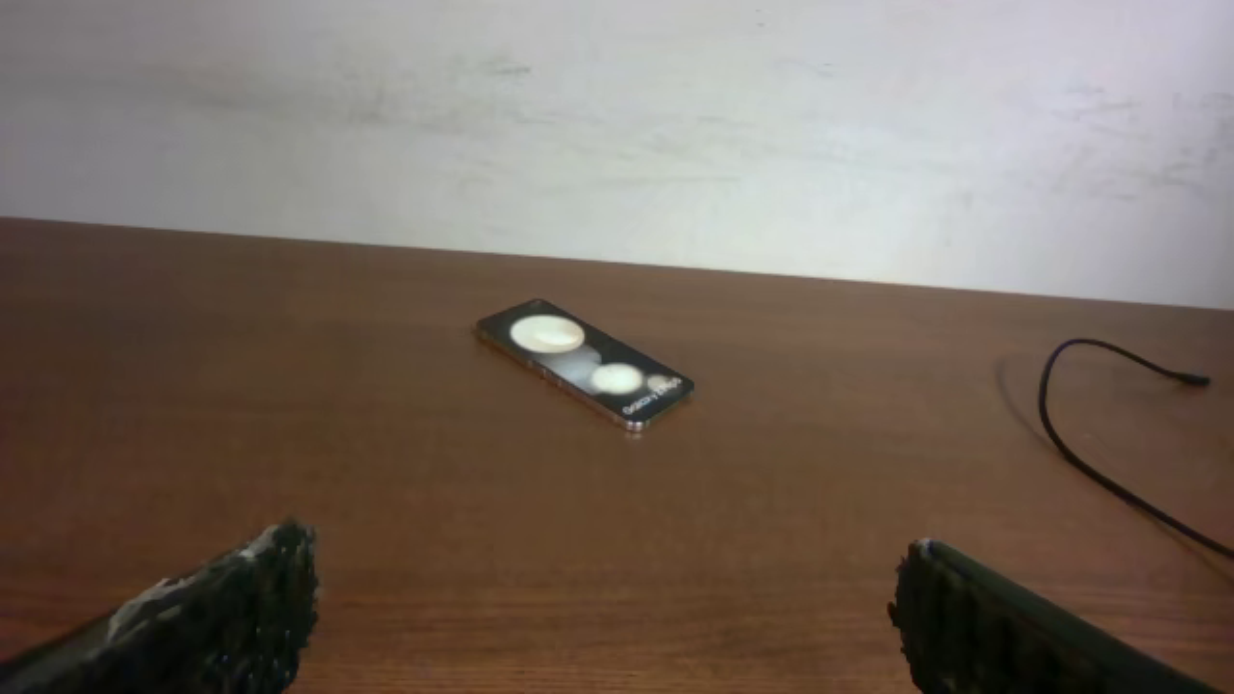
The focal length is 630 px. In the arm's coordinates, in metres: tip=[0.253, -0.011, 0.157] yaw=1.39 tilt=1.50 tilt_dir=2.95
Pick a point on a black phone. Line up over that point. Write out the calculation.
Black phone: pixel (585, 367)
Spot straight below the gripper: below the image
Gap right in the image: about -0.008 m
Gap up in the image: about 0.319 m
Image right, in the arm's axes = (cos(yaw), sin(yaw)) = (cos(1.39), sin(1.39)) = (0.180, 0.984)
Image up, in the arm's axes = (-sin(yaw), cos(yaw)) = (-0.984, 0.180)
Move = gap right * image right + gap up * image up = -0.008 * (0.180, 0.984) + 0.319 * (-0.984, 0.180) = (-0.315, 0.050) m
Target = tip + move = (0.253, -0.011) + (-0.315, 0.050) = (-0.062, 0.039) m
Distance to move = sqrt((-0.315)^2 + 0.050^2) = 0.319 m
Lined up to begin with (within 0.02 m)? 0.319 >= 0.02, so no
